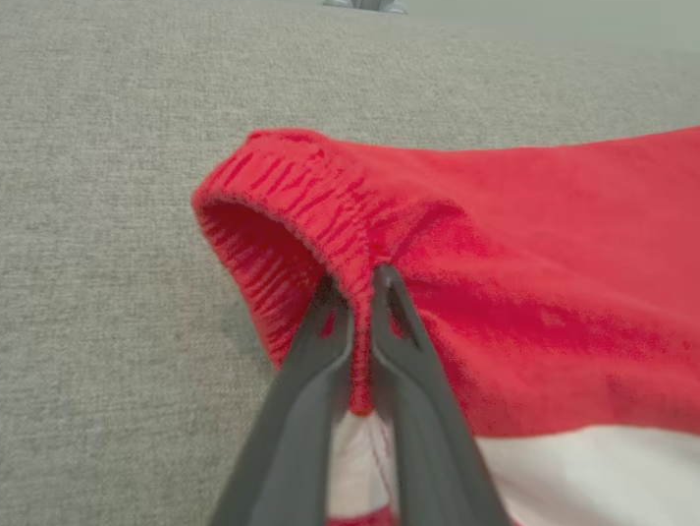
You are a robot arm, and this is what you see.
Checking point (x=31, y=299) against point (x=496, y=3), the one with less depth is point (x=31, y=299).
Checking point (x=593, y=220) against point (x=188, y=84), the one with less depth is point (x=593, y=220).
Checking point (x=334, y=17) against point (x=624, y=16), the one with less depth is point (x=334, y=17).
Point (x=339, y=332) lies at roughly 8cm from the camera.
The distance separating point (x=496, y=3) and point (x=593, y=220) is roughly 55cm.
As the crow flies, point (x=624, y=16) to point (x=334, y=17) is 57cm.
